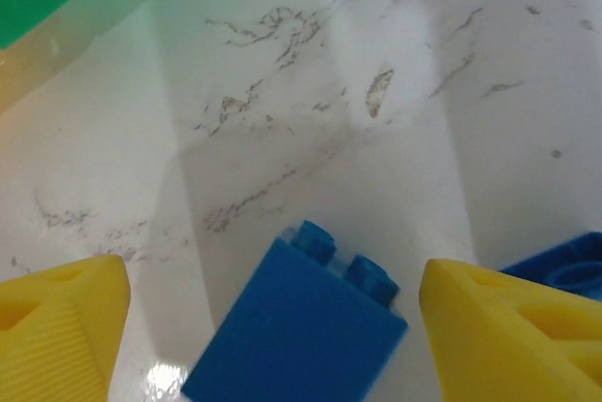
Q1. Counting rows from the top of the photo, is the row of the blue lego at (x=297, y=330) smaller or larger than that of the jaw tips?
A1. larger

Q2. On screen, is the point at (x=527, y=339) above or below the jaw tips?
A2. below

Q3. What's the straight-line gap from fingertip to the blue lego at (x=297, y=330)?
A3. 0.016 m

